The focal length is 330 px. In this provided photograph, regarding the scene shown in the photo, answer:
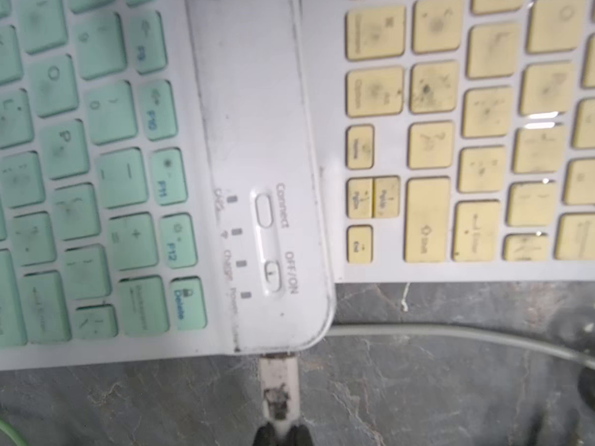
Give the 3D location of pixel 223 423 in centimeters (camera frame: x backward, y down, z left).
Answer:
(-15.3, 9.3, 3.7)

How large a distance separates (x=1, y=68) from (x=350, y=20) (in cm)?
11.0

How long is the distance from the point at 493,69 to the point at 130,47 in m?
0.11

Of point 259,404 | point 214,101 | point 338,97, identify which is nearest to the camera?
point 214,101

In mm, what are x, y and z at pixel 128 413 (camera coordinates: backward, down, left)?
(-158, 92, 87)

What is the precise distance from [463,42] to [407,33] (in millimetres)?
17

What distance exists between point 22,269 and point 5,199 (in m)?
0.02

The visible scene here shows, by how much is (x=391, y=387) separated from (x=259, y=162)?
0.11m

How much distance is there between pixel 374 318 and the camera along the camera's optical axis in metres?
0.14

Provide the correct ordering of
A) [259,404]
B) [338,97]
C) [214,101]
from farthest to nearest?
[259,404] → [338,97] → [214,101]

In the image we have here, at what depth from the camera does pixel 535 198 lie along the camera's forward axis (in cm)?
11.6

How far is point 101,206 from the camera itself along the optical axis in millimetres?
100

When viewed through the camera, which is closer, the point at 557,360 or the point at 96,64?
the point at 96,64

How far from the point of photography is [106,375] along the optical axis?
0.15 metres

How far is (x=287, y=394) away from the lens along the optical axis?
0.262ft

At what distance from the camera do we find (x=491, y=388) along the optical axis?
0.14 metres

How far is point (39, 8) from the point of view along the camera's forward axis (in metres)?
0.10

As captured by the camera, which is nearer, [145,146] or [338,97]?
[145,146]

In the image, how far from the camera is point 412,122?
0.380 ft

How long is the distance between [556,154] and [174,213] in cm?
12.3

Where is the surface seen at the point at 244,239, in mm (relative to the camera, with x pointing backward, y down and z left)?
(-88, 4, 14)

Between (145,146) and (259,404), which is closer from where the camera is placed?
(145,146)

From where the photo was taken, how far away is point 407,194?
12.0cm
